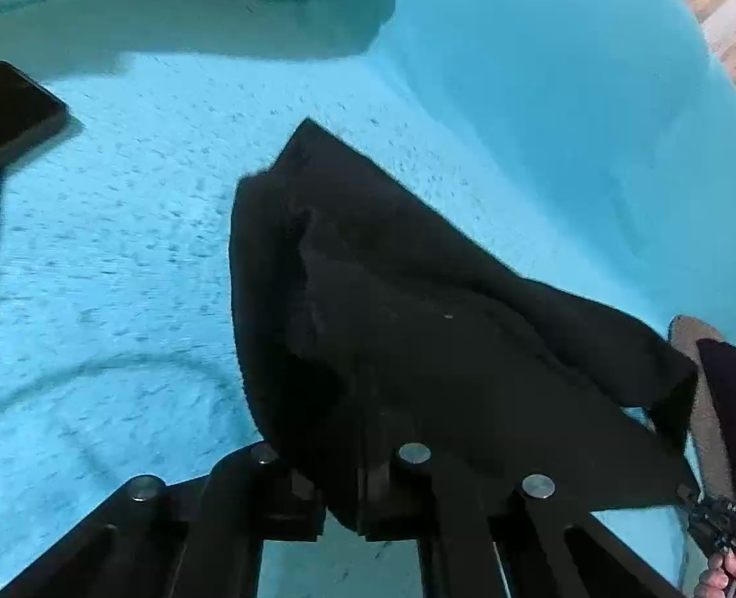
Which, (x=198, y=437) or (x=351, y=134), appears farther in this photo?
(x=351, y=134)

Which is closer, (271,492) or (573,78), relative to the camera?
(271,492)

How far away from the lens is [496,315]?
20.5cm

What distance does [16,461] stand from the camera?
0.251ft

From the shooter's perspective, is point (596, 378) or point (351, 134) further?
point (351, 134)

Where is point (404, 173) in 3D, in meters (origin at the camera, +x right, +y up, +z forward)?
(0.032, 0.106, 0.331)

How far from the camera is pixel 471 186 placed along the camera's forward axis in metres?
0.417

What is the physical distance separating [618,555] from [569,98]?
0.592 meters

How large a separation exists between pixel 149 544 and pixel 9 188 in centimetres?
14.9

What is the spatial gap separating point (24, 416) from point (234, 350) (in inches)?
3.24

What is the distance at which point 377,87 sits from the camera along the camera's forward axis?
434 mm

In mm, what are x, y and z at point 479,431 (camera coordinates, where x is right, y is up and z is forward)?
(48, -56, 160)

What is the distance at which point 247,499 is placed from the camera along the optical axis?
2.54 inches

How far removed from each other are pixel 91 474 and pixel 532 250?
0.446 meters

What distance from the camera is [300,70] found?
33.2cm

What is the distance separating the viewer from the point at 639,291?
663 mm

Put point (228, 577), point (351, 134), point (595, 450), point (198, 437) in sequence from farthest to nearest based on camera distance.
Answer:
point (351, 134) > point (595, 450) > point (198, 437) > point (228, 577)

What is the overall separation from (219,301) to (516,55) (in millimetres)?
515

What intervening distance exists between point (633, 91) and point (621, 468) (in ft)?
1.728

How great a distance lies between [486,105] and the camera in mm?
494

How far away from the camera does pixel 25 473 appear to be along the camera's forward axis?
77mm

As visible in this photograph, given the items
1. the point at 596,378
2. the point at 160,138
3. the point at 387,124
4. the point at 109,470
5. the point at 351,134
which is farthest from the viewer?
the point at 387,124

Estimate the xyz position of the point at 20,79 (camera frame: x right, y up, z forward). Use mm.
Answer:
(-170, 105, 120)
